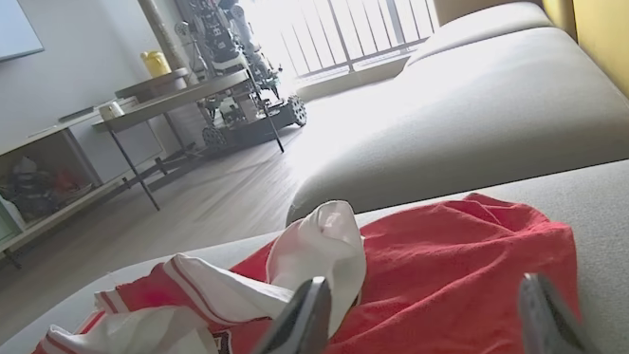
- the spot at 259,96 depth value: 125.5 inches
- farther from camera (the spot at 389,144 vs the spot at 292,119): The spot at 292,119
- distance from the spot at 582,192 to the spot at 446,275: 6.9 inches
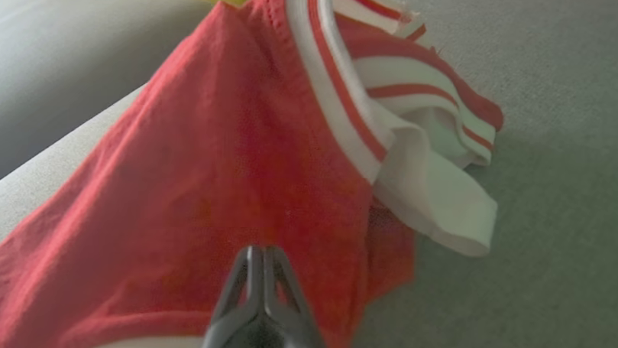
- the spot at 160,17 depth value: 21.7 inches
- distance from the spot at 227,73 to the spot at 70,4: 29.5 inches
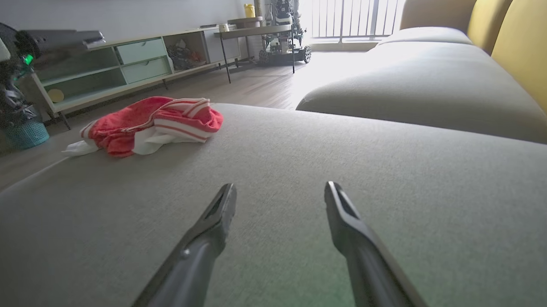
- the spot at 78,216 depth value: 9.1 inches
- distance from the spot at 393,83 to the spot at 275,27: 82.9 inches
